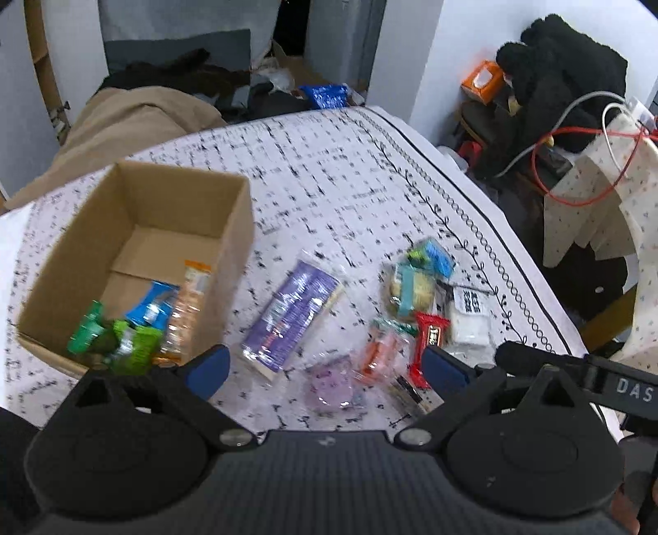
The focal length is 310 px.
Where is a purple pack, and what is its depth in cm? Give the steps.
Pixel: (289, 309)
Edges: (269, 303), (305, 331)
Apparent size = sqrt((305 - 269)**2 + (331 - 303)**2) = 46 px
True size ~ 4.2 cm
Depth = focal length * true size / apparent size = 310 * 4.2 / 46 = 28.3 cm
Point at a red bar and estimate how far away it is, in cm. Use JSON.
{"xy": [429, 333], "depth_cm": 27.5}
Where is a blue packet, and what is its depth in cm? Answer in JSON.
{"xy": [436, 257], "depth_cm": 31.7}
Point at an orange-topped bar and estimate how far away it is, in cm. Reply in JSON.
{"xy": [187, 304], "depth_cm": 25.5}
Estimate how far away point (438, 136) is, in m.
0.952
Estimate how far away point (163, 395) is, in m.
0.072
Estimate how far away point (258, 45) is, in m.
1.531
